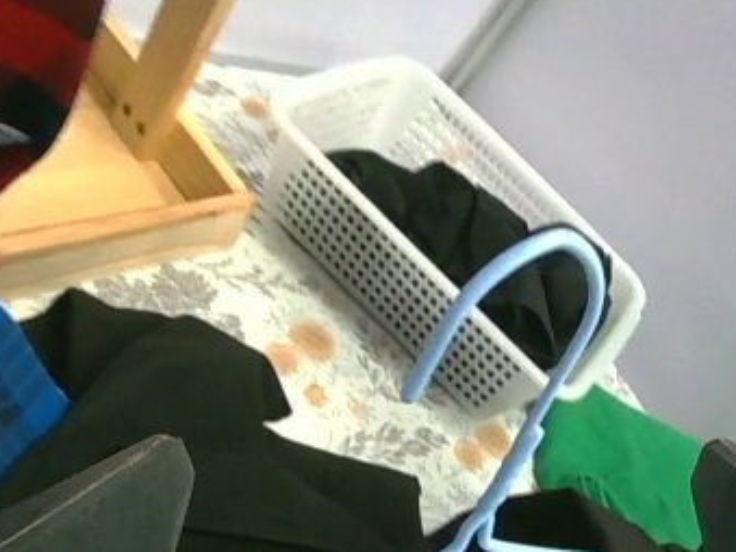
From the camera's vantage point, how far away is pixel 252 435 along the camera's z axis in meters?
0.502

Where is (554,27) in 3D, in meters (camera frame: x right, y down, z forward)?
(0.227, -0.300, 1.027)

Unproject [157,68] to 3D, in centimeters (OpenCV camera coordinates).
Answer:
(-15.9, -15.7, 67.8)

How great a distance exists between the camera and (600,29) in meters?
0.979

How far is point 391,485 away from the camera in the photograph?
0.568 m

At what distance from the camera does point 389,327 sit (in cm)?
73.6

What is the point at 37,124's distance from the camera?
0.359 m

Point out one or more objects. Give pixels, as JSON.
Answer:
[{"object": "thin light-blue wire hanger", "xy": [528, 440]}]

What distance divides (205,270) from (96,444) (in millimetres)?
262

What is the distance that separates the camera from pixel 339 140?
839mm

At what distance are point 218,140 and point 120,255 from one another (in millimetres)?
219

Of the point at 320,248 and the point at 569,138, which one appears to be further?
the point at 569,138

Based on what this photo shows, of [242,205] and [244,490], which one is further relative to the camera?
[242,205]

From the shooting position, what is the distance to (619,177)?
96.5 cm

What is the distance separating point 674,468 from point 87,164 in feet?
1.948

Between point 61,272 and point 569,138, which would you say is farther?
point 569,138

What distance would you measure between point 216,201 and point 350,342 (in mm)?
160

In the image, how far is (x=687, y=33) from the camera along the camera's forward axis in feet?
2.957
